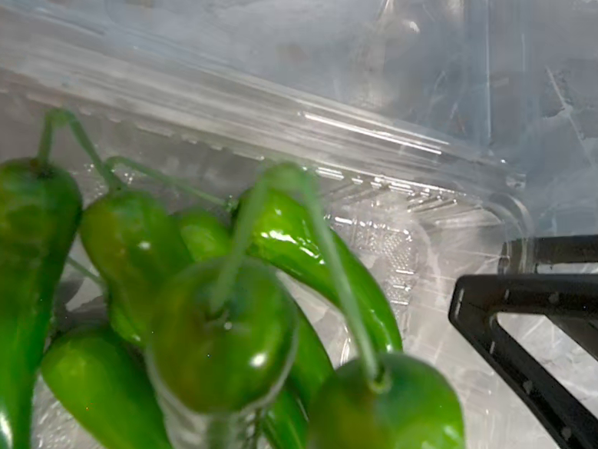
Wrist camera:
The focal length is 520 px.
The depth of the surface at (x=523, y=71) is 8.7 in.
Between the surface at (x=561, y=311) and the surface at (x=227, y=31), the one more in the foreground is the surface at (x=561, y=311).
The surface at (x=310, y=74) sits 7.9 in from the camera.
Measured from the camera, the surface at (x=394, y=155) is 8.2 in away.
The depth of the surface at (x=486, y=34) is 8.6 in.
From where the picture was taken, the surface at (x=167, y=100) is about 7.5 in away.
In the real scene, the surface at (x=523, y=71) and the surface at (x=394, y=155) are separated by 3.0 in, point to point.
